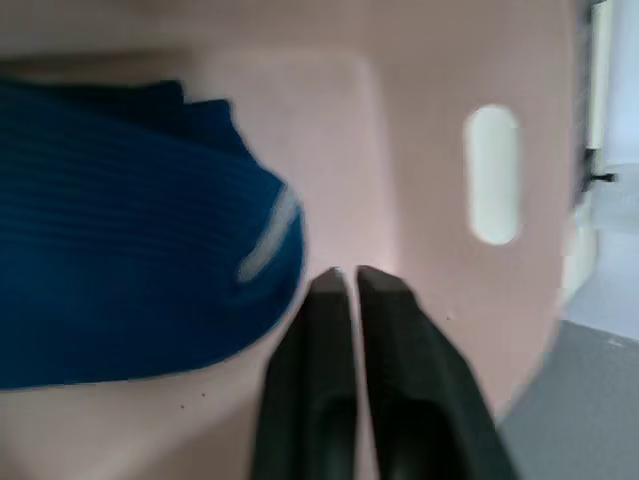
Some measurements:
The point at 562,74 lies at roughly 14 cm from the camera.
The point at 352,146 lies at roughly 20 cm from the camera.
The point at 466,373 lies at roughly 7 cm from the camera.
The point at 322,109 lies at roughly 18 cm from the camera.
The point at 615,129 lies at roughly 44 cm from the camera.
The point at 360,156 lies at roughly 20 cm from the camera.
